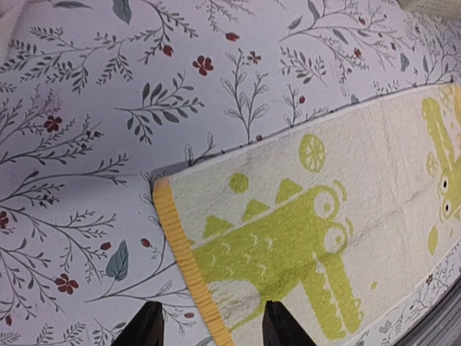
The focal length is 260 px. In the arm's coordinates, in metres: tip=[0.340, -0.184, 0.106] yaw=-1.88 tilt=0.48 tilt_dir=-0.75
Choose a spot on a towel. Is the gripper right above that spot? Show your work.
Towel: at (325, 218)
Spot straight below the gripper: (184, 247)
Error right in the picture ≈ 0.126 m
Error up in the picture ≈ 0.016 m
Picture right, in the arm's axes = (cos(yaw), sin(yaw)) = (cos(-1.88), sin(-1.88)) = (-0.304, -0.953)
Picture up, in the arm's axes = (-sin(yaw), cos(yaw)) = (0.953, -0.304)
Move = error right × picture right + error up × picture up = 0.126 × (-0.304, -0.953) + 0.016 × (0.953, -0.304) = (-0.023, -0.125) m
Goal = tip + move = (0.340, -0.184) + (-0.023, -0.125) = (0.317, -0.309) m
Distance to move = √((-0.023)² + (-0.125)²) = 0.127 m
Lined up (within 0.02 m)? 0.127 ≥ 0.02, so no
